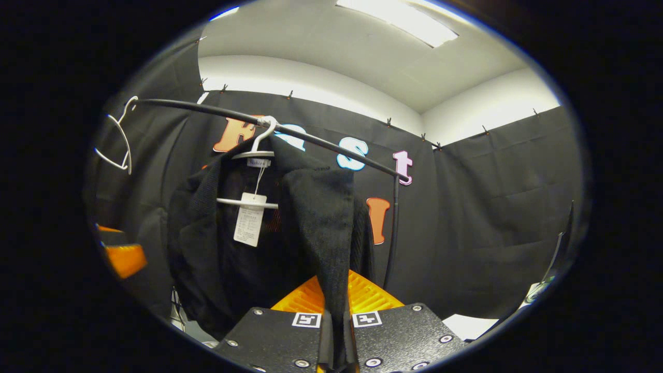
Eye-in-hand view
<question>Measure the black jacket at column 316, row 228 to the spot at pixel column 438, row 254, straight line. (in m) Number only.</question>
<answer>1.376</answer>
<question>Taking the black jacket at column 316, row 228 as the reference, how far behind it is the spot at pixel column 405, row 100 in depth, in m? Number only.</question>
<answer>2.072</answer>
<question>Can you tell me which is farther away, the spot at pixel column 206, row 254 or the spot at pixel column 421, row 109?</question>
<answer>spot at pixel column 421, row 109</answer>
<question>If I drew a straight line from the spot at pixel column 372, row 100 to the spot at pixel column 436, row 300, how long would it be, in m? Number only.</question>
<answer>2.744</answer>
